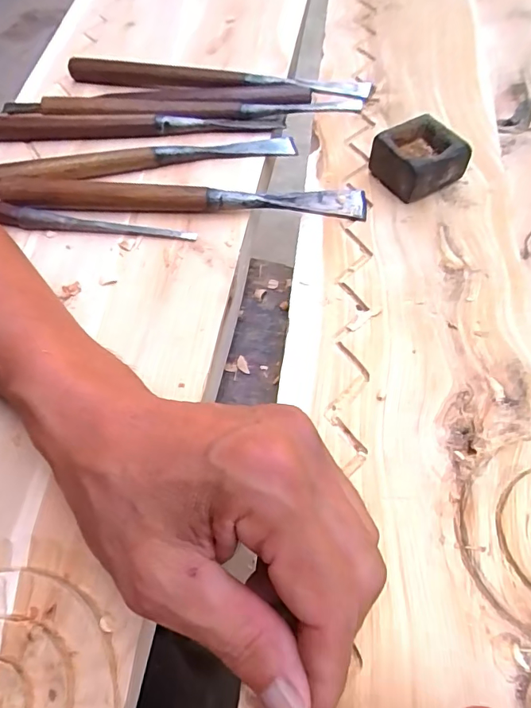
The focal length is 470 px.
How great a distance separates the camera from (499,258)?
0.944 feet

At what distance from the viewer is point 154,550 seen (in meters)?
0.153

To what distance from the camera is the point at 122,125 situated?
1.208 ft

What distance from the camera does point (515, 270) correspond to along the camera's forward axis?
283mm

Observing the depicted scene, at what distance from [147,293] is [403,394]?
0.538 ft

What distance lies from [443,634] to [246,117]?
36.4cm

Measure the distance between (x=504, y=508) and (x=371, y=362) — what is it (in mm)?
94

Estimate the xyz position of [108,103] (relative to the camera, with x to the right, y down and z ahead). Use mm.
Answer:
(-126, -201, 377)

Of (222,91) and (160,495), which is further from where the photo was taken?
(222,91)

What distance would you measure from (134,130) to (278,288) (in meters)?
0.168

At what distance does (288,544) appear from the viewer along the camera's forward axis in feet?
0.476

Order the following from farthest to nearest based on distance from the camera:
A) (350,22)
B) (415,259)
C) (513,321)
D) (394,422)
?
(350,22) > (415,259) > (513,321) > (394,422)

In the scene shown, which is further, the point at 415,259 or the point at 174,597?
the point at 415,259

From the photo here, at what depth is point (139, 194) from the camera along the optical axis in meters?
0.318

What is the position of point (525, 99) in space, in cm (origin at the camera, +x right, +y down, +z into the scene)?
(20.7, -20.2, 37.2)

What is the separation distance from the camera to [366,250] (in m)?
0.298

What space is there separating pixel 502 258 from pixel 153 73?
12.73 inches

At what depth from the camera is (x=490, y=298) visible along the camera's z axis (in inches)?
10.75

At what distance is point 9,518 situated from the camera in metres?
0.221

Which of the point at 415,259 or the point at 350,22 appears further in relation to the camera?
the point at 350,22

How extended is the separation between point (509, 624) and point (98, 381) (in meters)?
0.198

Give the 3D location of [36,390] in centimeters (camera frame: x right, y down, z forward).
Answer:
(-9.2, 1.5, 18.8)

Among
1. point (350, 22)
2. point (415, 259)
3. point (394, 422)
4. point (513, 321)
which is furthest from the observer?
point (350, 22)
